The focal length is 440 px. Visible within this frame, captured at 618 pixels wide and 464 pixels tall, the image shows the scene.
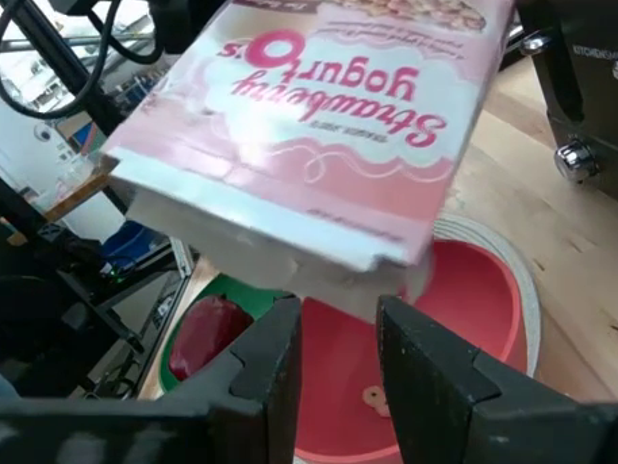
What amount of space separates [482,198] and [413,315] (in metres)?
0.37

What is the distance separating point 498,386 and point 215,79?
0.704ft

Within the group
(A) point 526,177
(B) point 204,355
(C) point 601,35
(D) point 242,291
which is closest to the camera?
(C) point 601,35

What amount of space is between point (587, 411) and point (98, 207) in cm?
364.9

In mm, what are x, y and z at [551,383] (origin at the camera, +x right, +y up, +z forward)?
(130, -82, 237)

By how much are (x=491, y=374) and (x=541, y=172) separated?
1.307 feet

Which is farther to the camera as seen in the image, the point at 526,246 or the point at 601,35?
the point at 526,246

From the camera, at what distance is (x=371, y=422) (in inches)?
10.17

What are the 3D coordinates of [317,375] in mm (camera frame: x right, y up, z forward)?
(5, -88, 269)

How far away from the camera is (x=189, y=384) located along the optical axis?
0.06m

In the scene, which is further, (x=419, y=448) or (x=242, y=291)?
(x=242, y=291)

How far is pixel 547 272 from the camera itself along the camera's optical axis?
30.6cm

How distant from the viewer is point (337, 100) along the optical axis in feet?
0.70

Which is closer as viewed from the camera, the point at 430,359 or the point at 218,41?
the point at 430,359

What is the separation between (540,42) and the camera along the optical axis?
0.29 m

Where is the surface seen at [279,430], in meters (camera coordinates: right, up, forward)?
(-0.005, -0.032, 0.071)

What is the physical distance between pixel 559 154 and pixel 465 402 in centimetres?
33.5

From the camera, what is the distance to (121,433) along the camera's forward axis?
35 millimetres

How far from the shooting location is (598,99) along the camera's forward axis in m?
0.27

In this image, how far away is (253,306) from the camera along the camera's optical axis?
18.67 inches

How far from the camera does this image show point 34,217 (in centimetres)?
80.1

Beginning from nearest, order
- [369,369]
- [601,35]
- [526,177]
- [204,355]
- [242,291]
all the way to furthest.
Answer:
[601,35]
[369,369]
[204,355]
[526,177]
[242,291]

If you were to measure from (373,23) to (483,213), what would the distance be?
0.759 feet
